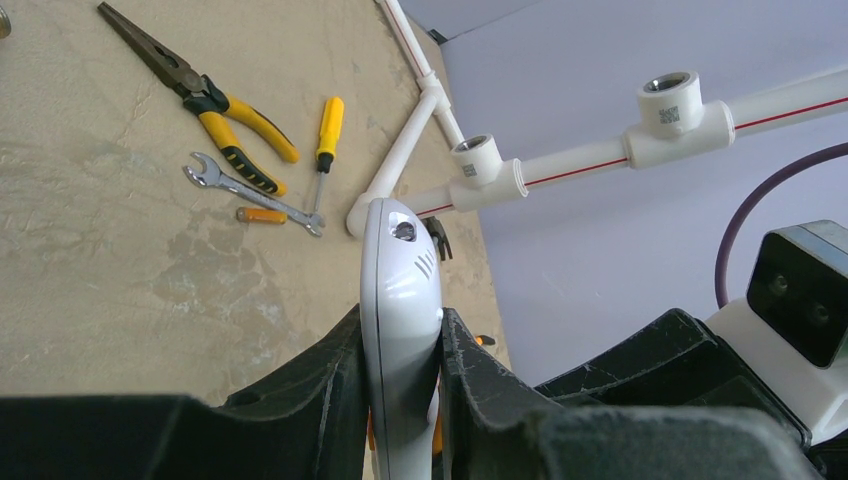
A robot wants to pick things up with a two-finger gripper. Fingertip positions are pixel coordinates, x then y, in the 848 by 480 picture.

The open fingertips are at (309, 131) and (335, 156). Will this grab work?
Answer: Yes

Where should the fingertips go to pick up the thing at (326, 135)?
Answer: [[304, 127], [339, 160]]

